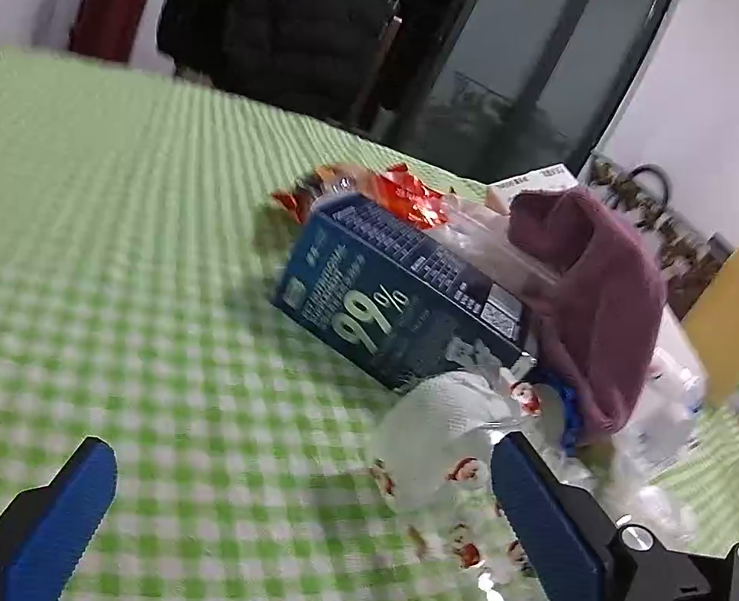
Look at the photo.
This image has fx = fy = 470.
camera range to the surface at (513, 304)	0.25 metres
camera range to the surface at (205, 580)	0.12 metres
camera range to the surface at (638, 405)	0.24 metres
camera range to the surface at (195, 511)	0.14 metres
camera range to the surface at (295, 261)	0.24 metres
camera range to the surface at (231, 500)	0.15 metres
